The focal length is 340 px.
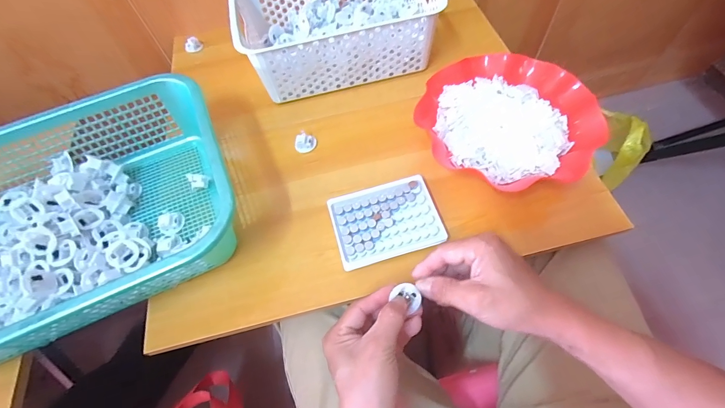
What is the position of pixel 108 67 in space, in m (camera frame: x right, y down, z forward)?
(-0.540, -0.290, 0.736)

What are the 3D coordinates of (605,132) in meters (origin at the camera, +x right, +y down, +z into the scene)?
(0.294, -0.086, 0.411)

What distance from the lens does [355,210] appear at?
442 millimetres

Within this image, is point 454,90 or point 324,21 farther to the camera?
point 324,21

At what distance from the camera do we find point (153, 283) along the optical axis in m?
0.392

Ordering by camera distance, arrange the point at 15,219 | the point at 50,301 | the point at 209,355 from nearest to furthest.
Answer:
the point at 50,301
the point at 15,219
the point at 209,355

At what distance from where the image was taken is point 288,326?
17.73 inches

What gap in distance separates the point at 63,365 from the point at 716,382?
0.966 metres

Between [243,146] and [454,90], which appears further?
[243,146]

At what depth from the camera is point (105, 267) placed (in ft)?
1.373

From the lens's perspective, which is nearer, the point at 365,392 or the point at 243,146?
the point at 365,392

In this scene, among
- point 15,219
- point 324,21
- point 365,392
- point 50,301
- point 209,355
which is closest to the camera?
point 365,392

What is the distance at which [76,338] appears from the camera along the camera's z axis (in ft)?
2.305

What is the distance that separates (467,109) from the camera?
48.4cm

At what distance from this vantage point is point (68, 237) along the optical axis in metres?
0.431

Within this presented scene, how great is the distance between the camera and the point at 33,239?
41.9cm

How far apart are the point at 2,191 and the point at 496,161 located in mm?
694

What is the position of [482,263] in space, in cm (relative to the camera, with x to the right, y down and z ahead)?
(10.5, 5.3, 30.1)

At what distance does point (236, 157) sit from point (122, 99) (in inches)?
6.57

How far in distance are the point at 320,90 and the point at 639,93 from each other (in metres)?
1.251

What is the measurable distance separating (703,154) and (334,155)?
4.035 feet

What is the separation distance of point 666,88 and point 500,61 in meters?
1.106

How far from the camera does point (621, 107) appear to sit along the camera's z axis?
1.205 metres
